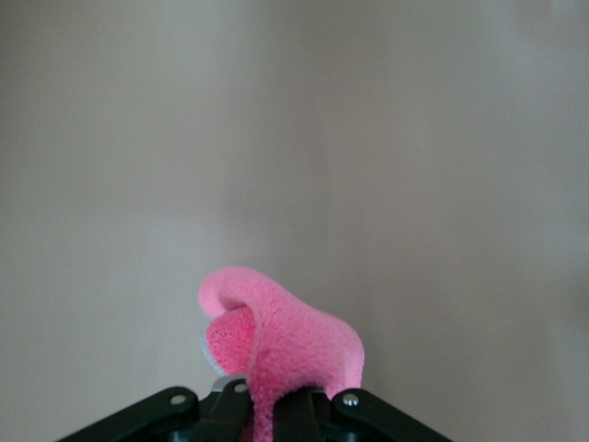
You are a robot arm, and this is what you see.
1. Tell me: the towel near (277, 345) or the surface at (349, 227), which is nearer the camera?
towel near (277, 345)
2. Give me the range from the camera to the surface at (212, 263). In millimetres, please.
372
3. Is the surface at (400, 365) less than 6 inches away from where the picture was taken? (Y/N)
N.
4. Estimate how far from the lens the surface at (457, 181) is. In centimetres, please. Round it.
44
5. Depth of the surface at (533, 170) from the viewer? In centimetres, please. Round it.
46
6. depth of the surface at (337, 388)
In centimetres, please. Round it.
13
